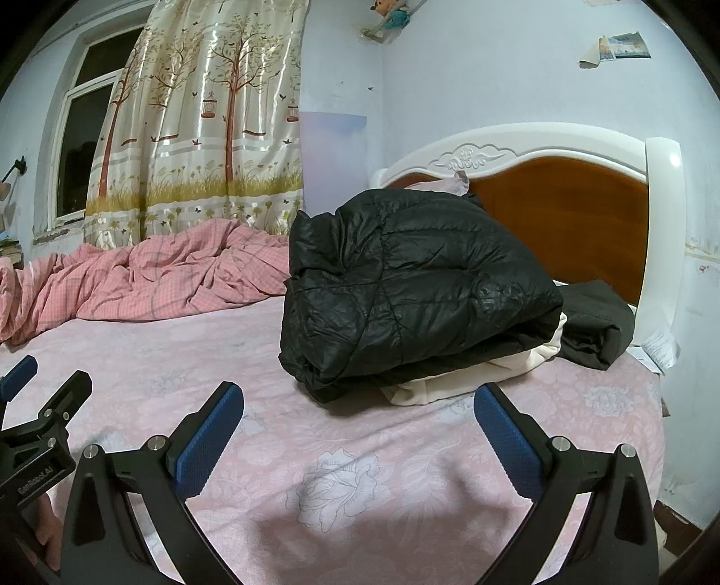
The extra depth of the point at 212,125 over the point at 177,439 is 91.9 centimetres.
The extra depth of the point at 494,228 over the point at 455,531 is 14.1 centimetres.
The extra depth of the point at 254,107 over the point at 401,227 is 81.0 centimetres.
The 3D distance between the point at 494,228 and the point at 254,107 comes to 140.4 centimetres.
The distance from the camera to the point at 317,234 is 26.5 centimetres.
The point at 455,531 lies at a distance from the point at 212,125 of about 152.6 centimetres.
